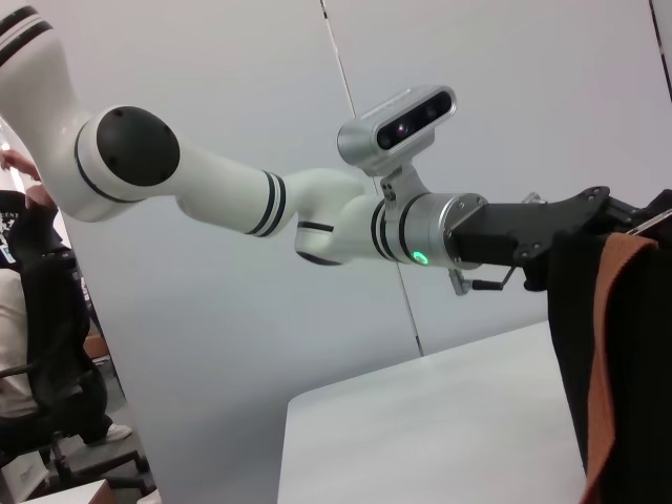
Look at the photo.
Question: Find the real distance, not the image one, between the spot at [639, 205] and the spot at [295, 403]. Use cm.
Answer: The segment joining the spot at [639, 205] and the spot at [295, 403] has a length of 55.3 cm.

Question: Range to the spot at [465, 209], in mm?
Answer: From where the picture was taken, the spot at [465, 209] is about 506 mm away.

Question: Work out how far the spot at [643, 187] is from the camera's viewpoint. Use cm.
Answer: The estimated depth of the spot at [643, 187] from the camera is 90.3 cm.

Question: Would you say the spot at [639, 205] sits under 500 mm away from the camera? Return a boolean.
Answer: False

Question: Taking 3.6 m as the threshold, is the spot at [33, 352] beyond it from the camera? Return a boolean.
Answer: False

